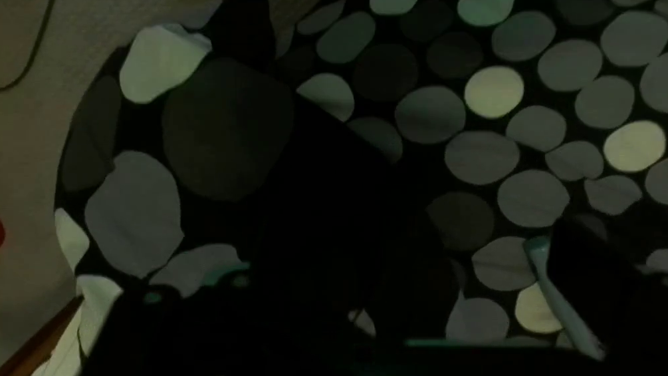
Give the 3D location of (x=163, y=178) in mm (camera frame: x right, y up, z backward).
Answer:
(-146, 9, -416)

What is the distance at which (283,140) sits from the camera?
0.386 metres

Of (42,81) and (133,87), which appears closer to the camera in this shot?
(133,87)

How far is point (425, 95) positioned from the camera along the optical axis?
398mm

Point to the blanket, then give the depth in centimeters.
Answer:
[228,129], 40.0 centimeters

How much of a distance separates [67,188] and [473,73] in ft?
1.309

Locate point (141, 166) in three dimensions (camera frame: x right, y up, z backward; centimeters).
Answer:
(-17.0, 1.9, -42.8)

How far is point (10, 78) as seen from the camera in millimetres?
1154

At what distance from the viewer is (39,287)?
125.2 centimetres

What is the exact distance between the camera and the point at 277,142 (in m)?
0.387

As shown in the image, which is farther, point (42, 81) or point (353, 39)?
point (42, 81)

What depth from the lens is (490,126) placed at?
37.6cm

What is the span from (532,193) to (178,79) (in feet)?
1.022

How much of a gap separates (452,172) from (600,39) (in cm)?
15.9

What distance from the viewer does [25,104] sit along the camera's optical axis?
1.133 metres

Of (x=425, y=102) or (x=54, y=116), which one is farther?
(x=54, y=116)

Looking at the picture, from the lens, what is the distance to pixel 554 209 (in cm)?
36.9

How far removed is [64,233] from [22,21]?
90.6 centimetres
